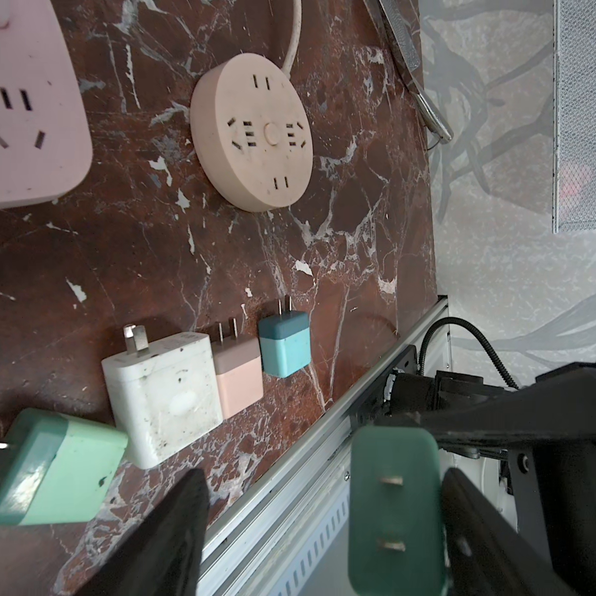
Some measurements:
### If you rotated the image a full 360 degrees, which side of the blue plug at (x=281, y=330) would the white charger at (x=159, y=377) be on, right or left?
left

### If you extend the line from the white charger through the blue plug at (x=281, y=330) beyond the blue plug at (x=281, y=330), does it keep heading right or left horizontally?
right

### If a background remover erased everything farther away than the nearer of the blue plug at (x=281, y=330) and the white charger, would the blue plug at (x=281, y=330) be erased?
yes

